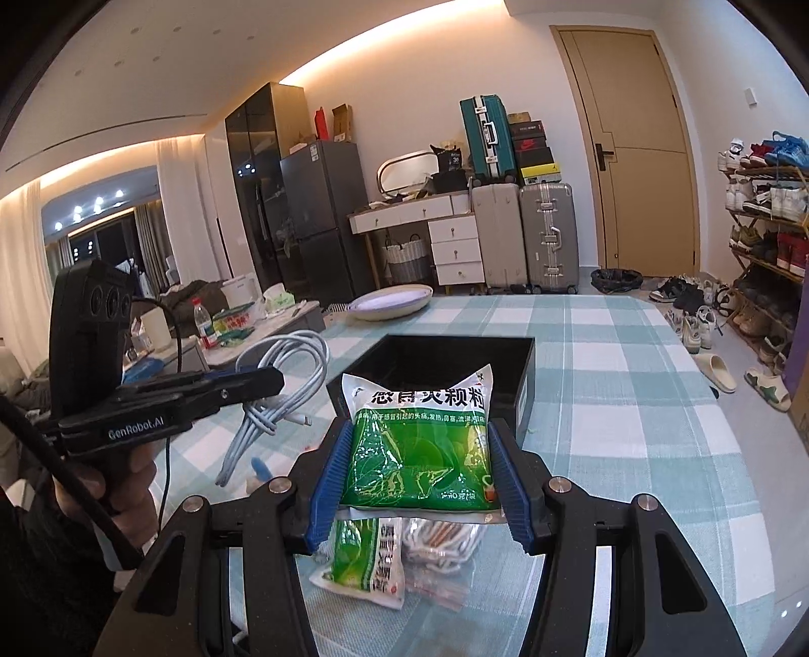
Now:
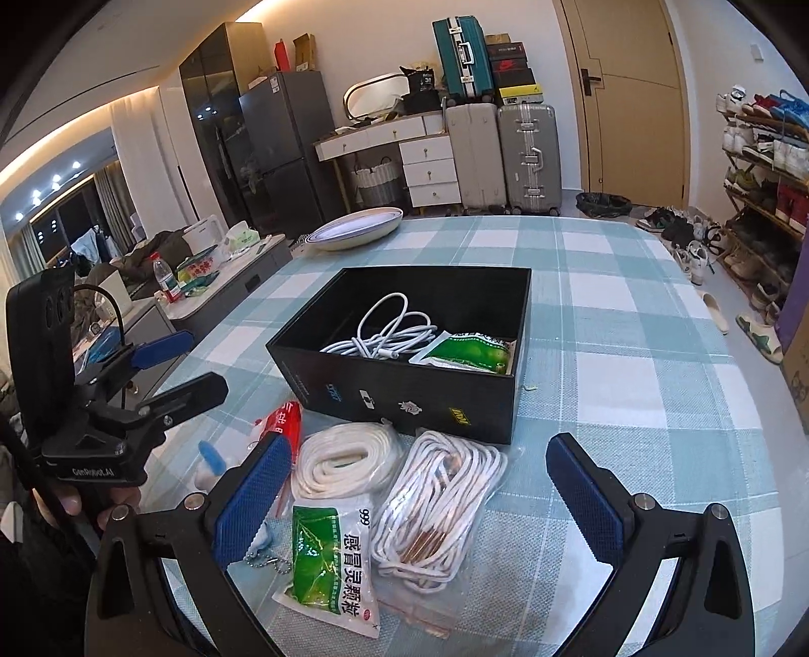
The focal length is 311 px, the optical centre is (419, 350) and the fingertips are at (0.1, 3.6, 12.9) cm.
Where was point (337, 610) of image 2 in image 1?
[368, 588]
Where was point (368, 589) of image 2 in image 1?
[397, 567]
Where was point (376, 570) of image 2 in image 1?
[404, 554]
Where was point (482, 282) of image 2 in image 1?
[496, 348]
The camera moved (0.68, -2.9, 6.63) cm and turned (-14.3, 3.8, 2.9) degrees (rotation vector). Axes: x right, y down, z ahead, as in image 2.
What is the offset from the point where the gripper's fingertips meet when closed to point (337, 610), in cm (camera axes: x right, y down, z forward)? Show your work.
Match in image 1: (368, 588)
Lens distortion: too large to triangulate
Depth ≈ 11.8 cm
Right of the camera ≈ -4.4 cm
Down from the camera ≈ 14.0 cm
Offset = (right, down, depth) − fingertips = (-4.4, 14.0, 11.8) − (0.1, 3.6, 12.9) = (-4.5, 10.4, -1.1) cm
Is that point where the fingertips would close? no
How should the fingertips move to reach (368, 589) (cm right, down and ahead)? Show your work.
Match in image 1: (397, 567)
Lens distortion: too large to triangulate
Depth ≈ 12.8 cm
Right of the camera ≈ -2.7 cm
Down from the camera ≈ 12.8 cm
Offset = (right, down, depth) − fingertips = (-2.7, 12.8, 12.8) − (0.1, 3.6, 12.9) = (-2.8, 9.2, -0.1) cm
Is that point where the fingertips would close? no
